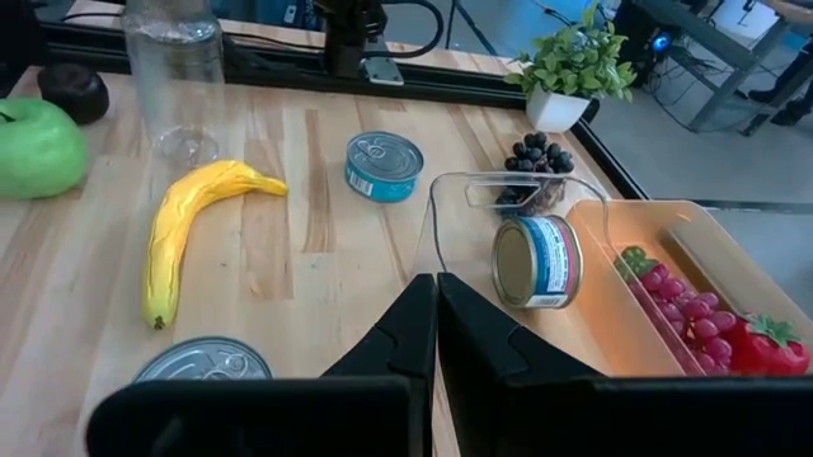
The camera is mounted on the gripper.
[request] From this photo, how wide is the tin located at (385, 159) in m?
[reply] 0.077 m
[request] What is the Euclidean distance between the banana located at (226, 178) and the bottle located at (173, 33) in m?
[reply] 0.124 m
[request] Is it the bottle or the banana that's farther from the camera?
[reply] the banana
